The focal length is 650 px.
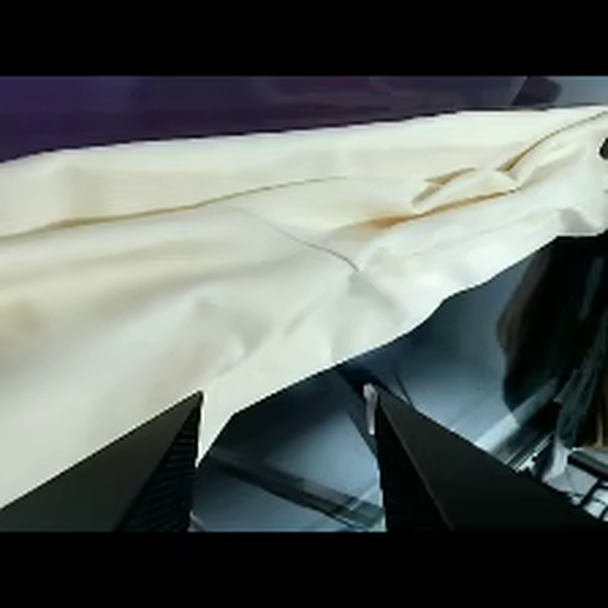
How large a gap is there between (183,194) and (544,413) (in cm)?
76.3

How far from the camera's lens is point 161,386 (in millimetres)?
305

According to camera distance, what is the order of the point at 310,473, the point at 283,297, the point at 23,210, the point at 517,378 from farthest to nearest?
the point at 517,378 > the point at 310,473 > the point at 283,297 > the point at 23,210

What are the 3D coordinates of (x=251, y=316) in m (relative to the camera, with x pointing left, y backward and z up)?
(0.016, -0.327, -0.001)

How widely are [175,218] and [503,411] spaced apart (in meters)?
0.583

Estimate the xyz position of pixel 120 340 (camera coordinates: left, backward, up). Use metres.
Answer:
(0.069, -0.278, -0.011)

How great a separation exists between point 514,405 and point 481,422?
0.087 m

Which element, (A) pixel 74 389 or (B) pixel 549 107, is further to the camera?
(B) pixel 549 107

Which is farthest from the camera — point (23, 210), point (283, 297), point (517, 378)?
point (517, 378)

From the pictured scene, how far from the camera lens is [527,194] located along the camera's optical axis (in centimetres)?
50.8

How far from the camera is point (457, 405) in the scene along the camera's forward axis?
64.0cm

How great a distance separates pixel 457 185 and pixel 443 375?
20.9 centimetres

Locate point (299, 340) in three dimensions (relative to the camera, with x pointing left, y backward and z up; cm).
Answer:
(-0.9, -37.1, -1.5)

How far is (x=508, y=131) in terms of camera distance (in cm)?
46.0

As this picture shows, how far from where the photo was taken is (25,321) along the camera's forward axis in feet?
0.802

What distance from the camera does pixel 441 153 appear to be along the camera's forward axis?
0.410m

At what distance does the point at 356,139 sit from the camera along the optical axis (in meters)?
0.344

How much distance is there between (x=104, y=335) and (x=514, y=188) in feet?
1.160

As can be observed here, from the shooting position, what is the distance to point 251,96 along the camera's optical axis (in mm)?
284

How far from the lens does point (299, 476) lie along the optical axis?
1.524 ft

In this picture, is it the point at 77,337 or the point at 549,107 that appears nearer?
the point at 77,337

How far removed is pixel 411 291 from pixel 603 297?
513 millimetres

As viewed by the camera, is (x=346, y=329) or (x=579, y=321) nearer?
(x=346, y=329)
